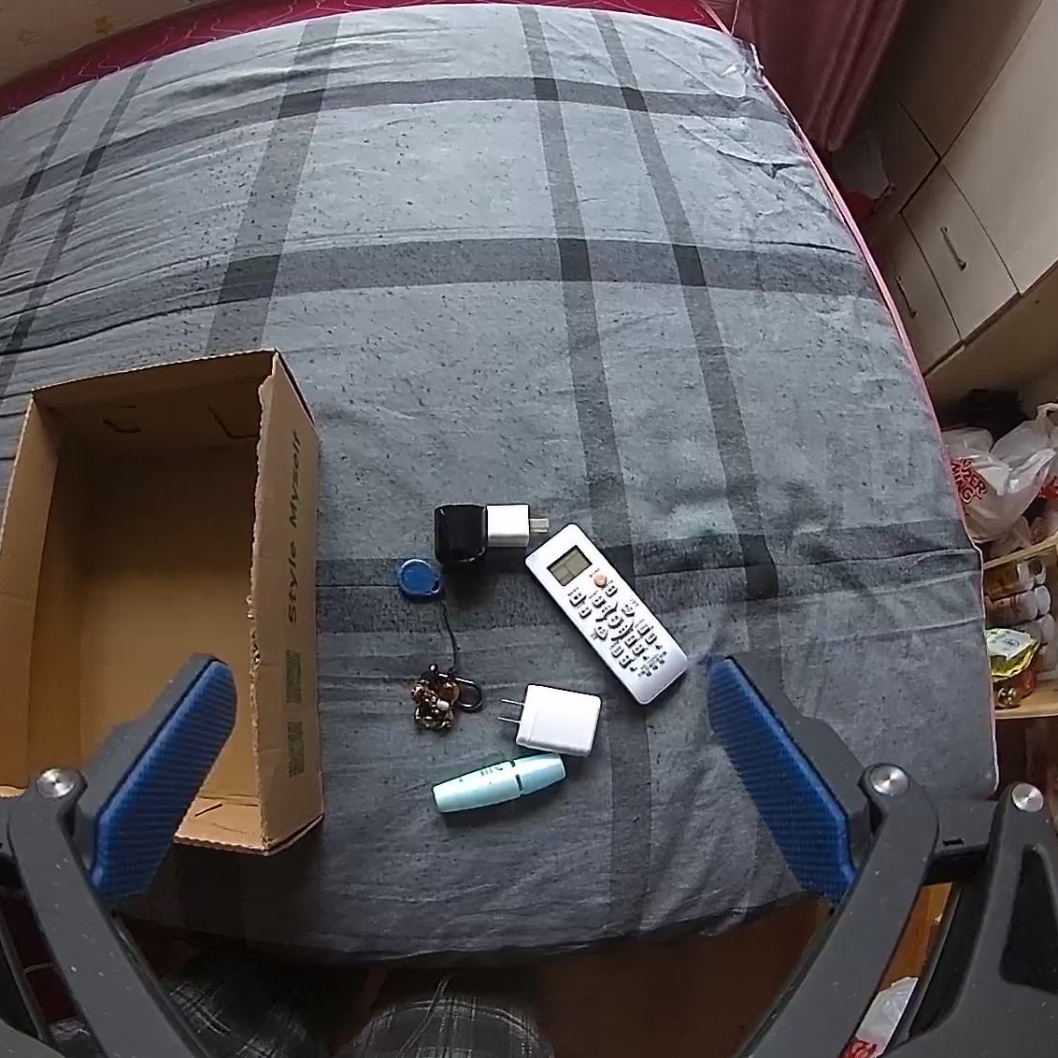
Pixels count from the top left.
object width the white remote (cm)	5
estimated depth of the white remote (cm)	39
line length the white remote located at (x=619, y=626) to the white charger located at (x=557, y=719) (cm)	8
